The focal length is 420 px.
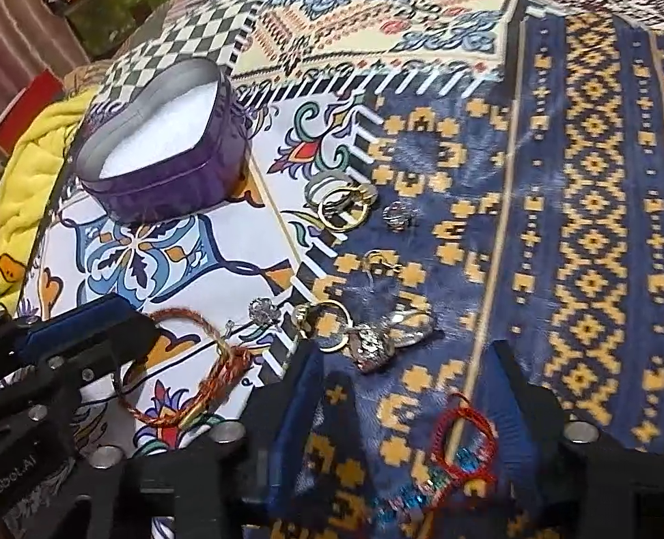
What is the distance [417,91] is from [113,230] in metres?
0.17

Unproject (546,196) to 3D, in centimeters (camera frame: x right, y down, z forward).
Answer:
(8.4, -2.9, 14.9)

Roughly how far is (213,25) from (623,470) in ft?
1.12

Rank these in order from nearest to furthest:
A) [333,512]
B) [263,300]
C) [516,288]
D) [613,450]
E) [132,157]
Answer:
[613,450], [333,512], [516,288], [263,300], [132,157]

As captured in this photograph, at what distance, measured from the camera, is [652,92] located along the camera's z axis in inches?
5.30

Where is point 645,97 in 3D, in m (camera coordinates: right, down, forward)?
(0.135, -0.076, 0.136)

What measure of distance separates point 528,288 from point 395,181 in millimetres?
72

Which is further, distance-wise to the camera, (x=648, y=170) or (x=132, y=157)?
(x=132, y=157)

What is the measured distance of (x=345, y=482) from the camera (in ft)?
0.40

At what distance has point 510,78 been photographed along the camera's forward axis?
0.16 meters

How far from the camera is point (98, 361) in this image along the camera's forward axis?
136mm

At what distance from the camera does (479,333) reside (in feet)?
0.44

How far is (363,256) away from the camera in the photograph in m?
0.16

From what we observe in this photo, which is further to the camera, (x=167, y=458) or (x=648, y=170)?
(x=648, y=170)

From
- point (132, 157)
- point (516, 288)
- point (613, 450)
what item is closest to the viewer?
point (613, 450)

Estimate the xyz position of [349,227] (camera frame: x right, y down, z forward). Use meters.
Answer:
(0.007, -0.017, 0.173)

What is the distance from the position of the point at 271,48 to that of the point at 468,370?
0.704 feet

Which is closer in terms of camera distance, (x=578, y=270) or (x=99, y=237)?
(x=578, y=270)

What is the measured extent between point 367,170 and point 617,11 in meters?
0.39

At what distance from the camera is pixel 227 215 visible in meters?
0.19

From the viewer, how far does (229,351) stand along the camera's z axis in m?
0.15

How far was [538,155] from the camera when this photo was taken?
154 mm

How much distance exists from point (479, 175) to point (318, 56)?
0.11 metres
